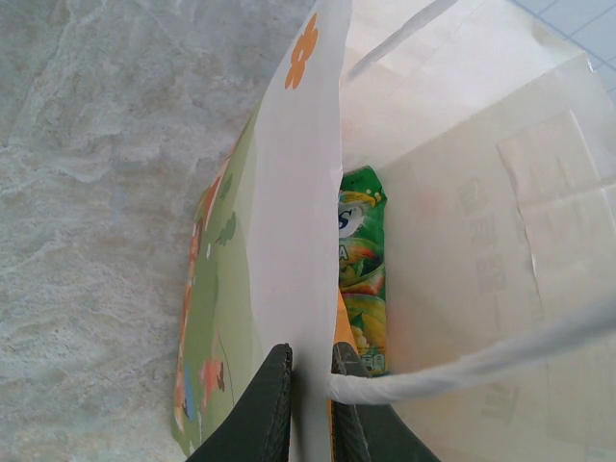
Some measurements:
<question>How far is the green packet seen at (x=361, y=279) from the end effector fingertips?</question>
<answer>About 191 mm</answer>
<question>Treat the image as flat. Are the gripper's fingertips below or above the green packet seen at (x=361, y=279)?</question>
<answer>Below</answer>
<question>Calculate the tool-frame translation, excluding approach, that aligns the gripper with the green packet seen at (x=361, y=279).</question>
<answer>Right 39 mm, then down 88 mm</answer>
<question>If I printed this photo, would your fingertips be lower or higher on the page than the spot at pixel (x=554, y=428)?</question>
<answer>Higher</answer>
